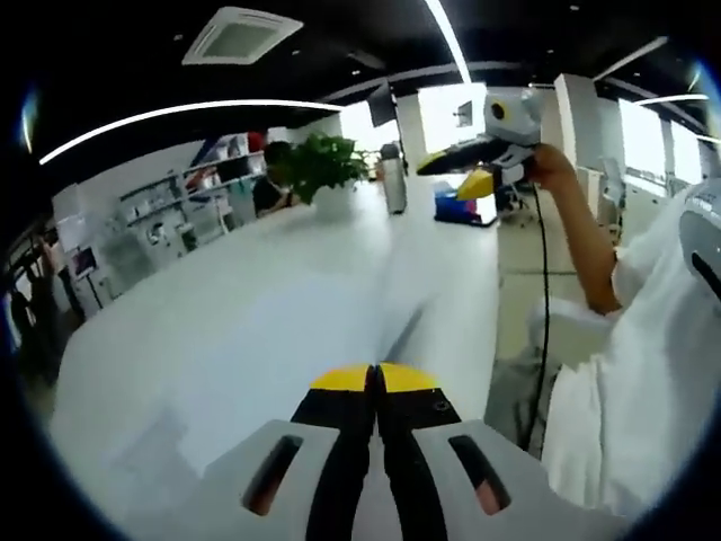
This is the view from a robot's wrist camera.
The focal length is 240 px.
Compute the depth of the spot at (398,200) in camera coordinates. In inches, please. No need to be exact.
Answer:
30 in
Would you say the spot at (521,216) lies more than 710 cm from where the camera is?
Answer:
no
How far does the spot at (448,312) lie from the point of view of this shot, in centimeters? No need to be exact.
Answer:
29 cm
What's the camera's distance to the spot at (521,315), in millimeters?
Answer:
1334 mm
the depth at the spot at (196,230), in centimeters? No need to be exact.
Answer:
233 cm
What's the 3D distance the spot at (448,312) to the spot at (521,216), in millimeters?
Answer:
3595 mm
